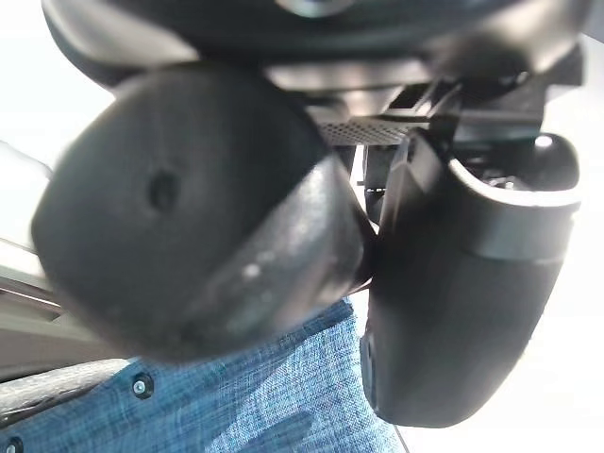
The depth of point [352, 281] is 0.076 meters.
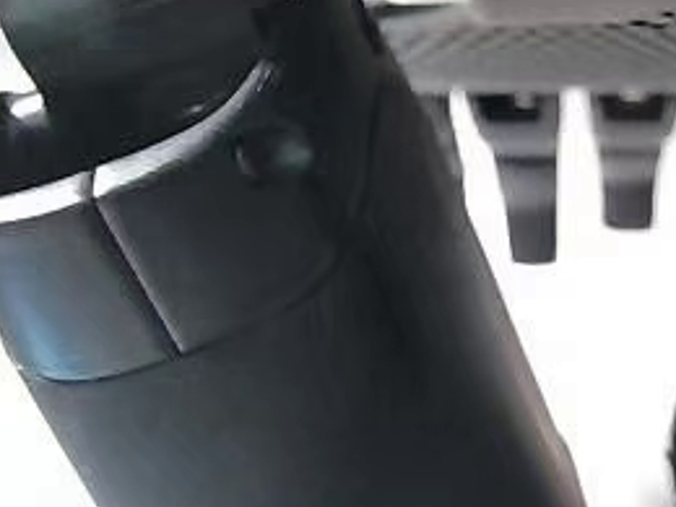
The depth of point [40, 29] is 0.070 meters.
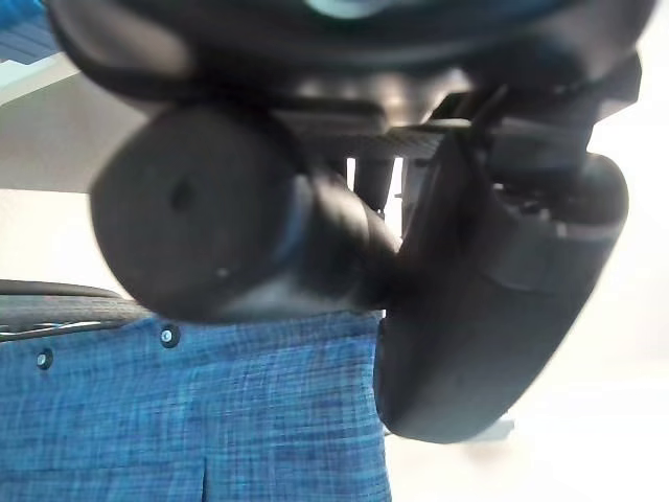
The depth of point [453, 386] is 0.077 meters.
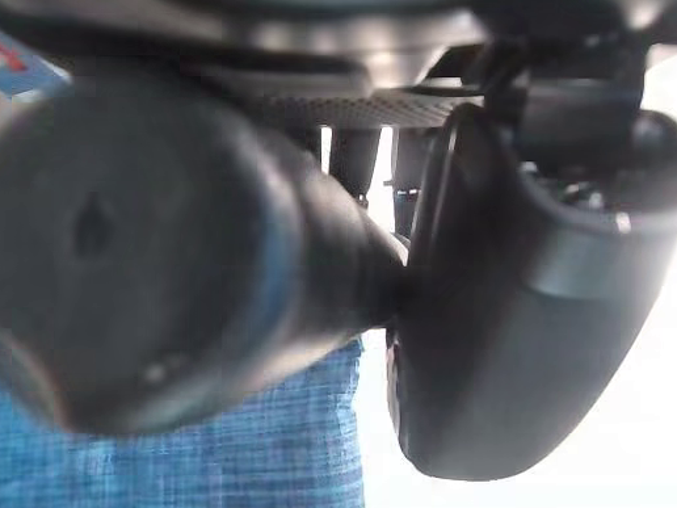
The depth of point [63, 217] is 0.054 meters.
